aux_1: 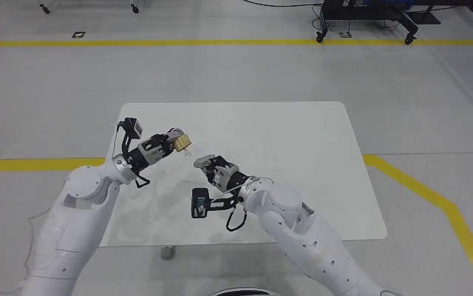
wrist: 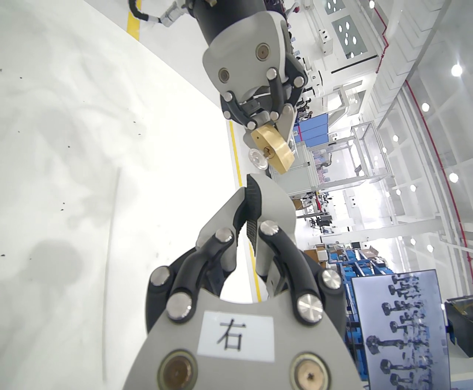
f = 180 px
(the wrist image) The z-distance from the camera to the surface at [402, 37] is 357 cm.
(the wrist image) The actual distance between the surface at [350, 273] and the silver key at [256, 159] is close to 505 cm.
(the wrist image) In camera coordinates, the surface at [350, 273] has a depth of 397 cm.
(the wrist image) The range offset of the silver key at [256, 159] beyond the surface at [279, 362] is 12 cm.
